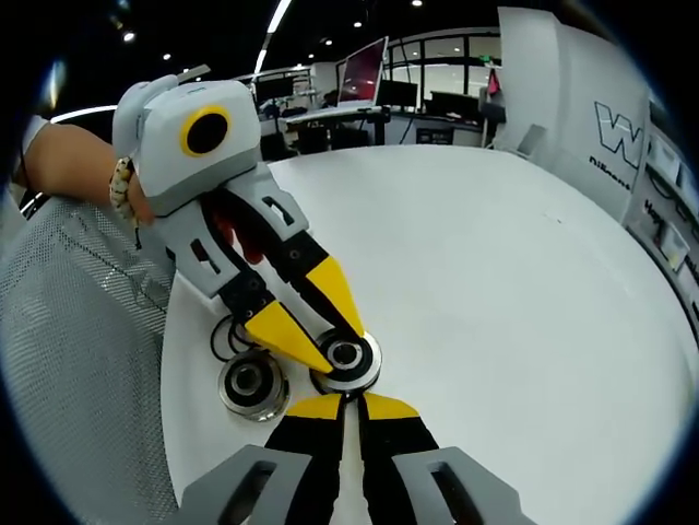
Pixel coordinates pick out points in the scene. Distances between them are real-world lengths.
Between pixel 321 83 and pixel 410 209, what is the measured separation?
4.69 m

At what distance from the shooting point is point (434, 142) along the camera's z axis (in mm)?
1595

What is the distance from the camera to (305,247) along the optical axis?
0.12 m

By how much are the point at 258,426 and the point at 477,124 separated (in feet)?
7.95

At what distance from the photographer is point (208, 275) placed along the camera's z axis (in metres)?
0.10

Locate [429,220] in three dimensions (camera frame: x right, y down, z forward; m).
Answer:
(0.093, -0.070, 0.261)

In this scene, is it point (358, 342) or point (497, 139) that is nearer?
point (358, 342)

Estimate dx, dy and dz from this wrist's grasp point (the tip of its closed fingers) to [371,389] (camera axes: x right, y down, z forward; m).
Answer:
(0.008, 0.004, 0.001)

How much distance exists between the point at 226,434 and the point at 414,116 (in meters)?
2.04

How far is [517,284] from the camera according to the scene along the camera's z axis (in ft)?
0.60

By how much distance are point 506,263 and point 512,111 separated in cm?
209.6

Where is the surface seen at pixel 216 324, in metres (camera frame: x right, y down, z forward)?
(-0.108, 0.036, 0.159)

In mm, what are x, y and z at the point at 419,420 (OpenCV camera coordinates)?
(26, 55, 75)

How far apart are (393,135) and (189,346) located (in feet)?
6.31

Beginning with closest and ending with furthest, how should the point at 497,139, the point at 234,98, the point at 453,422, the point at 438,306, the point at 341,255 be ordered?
the point at 234,98 < the point at 453,422 < the point at 438,306 < the point at 341,255 < the point at 497,139

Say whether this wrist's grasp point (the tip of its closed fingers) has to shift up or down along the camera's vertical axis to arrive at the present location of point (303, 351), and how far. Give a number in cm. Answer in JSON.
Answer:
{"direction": "up", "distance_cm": 2.6}

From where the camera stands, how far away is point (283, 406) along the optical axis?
0.377ft

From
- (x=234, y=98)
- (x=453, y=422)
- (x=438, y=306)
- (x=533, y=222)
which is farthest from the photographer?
(x=533, y=222)

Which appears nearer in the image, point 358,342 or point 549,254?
point 358,342

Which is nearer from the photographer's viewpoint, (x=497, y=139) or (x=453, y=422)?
(x=453, y=422)

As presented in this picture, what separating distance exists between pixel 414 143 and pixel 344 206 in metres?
1.72

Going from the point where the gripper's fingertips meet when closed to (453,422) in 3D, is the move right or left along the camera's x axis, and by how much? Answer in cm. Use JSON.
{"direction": "right", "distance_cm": 5.6}

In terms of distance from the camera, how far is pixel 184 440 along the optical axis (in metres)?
0.09

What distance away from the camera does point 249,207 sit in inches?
4.72

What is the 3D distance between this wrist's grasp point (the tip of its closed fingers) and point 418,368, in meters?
0.04

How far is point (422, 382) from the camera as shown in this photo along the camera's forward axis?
0.13 meters

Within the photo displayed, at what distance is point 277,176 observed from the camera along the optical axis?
395 millimetres
